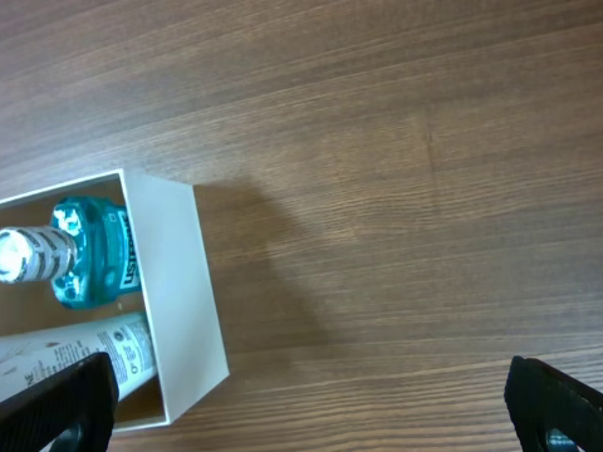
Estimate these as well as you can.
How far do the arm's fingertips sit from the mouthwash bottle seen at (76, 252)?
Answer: roughly 22.4 centimetres
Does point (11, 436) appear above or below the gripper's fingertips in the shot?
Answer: below
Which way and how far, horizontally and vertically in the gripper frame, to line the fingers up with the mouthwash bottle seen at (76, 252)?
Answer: left: 15.6 centimetres, then down: 5.1 centimetres
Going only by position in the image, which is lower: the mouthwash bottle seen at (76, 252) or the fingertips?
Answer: the fingertips
